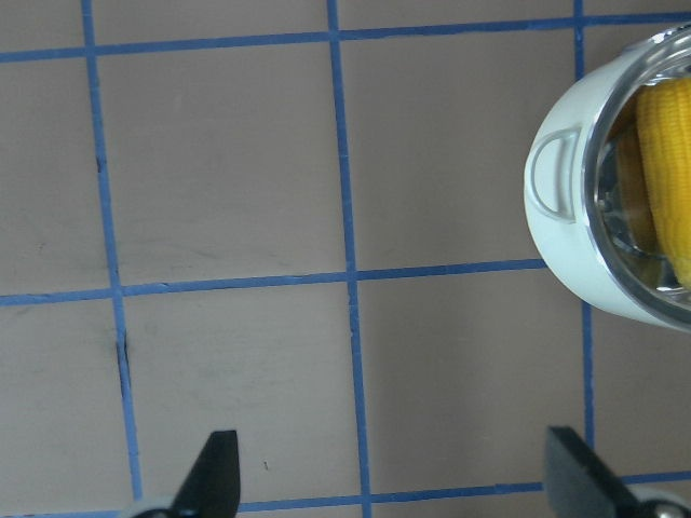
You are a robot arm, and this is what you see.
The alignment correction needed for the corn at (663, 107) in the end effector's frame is 10 in to the right and 6 in up.
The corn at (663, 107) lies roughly 16 in from the fingertips.
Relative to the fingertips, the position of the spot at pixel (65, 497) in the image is lower.
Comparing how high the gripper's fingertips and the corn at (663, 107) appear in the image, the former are lower.
